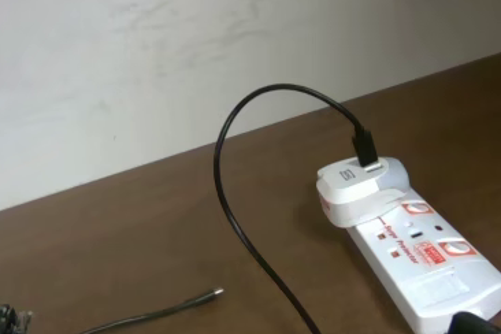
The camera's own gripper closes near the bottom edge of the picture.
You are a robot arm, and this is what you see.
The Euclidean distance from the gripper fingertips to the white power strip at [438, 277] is 24 cm.
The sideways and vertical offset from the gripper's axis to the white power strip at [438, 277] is 13 cm to the right and 11 cm down.
